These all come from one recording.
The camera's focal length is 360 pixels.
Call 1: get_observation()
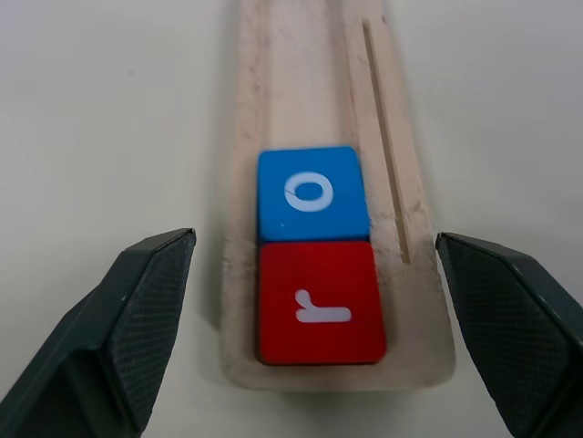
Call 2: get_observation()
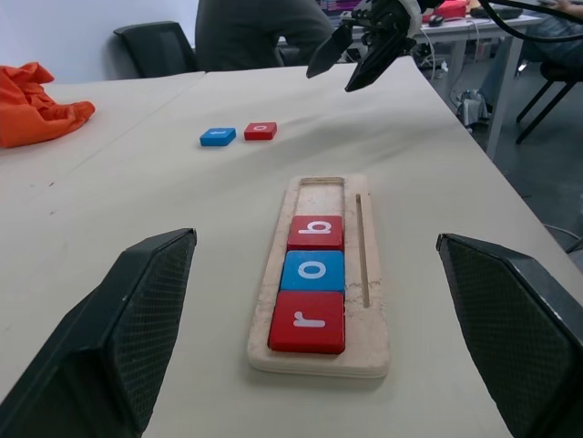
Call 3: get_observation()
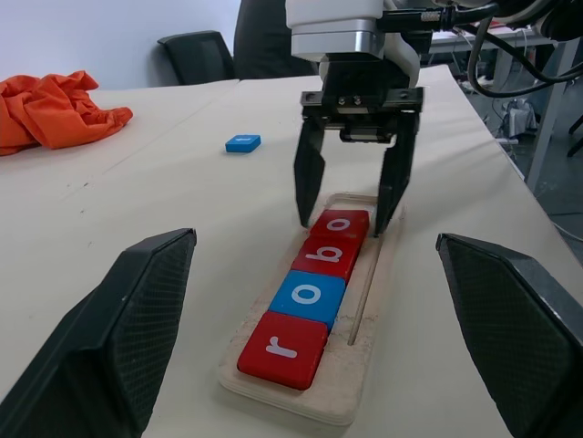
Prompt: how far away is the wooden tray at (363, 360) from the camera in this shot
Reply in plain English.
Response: About 14.5 centimeters from the camera.

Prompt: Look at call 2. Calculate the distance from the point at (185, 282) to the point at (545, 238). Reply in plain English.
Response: Somewhere around 20.7 centimeters.

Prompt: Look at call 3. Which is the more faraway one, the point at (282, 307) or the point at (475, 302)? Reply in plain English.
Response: The farther one is the point at (282, 307).

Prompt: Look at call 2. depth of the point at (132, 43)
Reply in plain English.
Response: 134.0 centimeters from the camera.

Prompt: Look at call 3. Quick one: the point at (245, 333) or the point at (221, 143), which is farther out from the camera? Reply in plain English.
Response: The point at (221, 143), it's more distant.

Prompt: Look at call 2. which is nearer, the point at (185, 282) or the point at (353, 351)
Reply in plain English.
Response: The point at (185, 282), I think.

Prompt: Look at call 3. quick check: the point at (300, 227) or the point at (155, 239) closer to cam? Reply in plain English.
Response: the point at (155, 239)

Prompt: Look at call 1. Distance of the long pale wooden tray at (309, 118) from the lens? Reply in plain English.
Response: I'd estimate 12.9 centimeters.

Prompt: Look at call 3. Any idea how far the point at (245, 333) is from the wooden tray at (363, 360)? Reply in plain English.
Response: Best guess: 5.3 centimeters.

